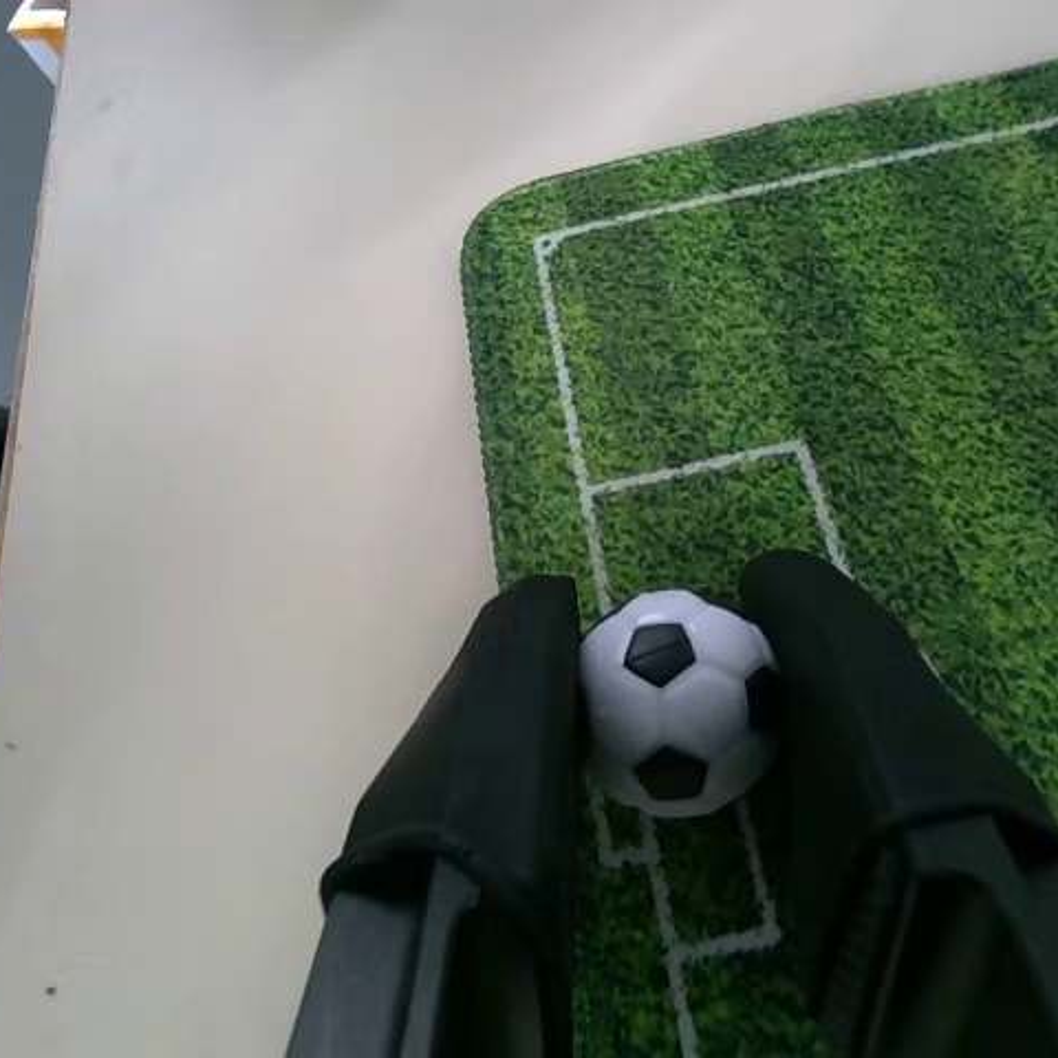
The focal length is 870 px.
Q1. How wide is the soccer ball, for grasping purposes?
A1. 1.7cm

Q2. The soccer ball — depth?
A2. 7.8cm

